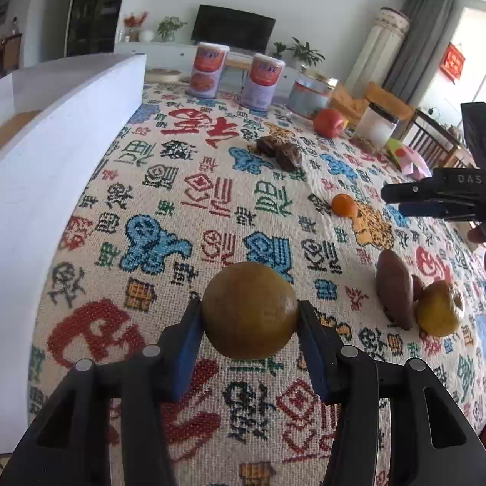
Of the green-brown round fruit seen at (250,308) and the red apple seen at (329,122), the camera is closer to the green-brown round fruit.
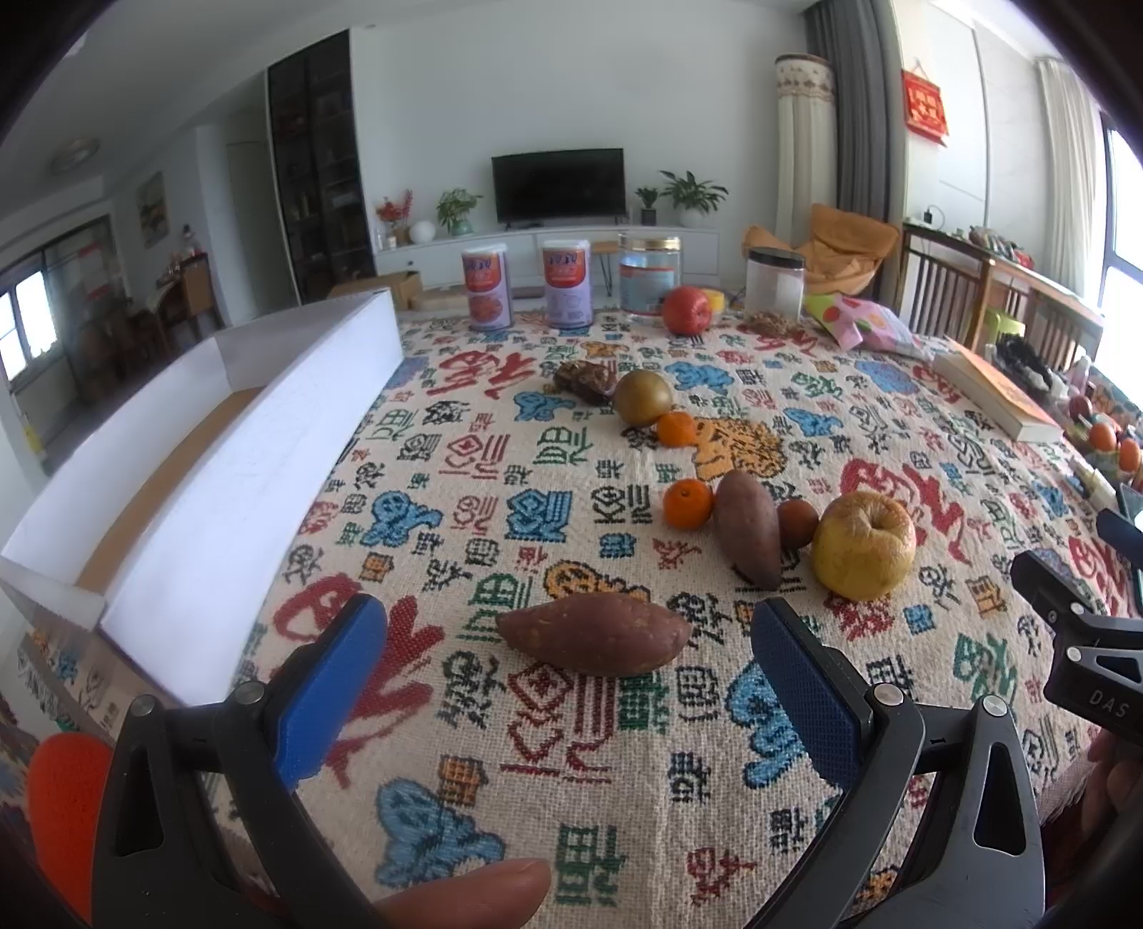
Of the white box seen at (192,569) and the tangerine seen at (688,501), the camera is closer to the white box.
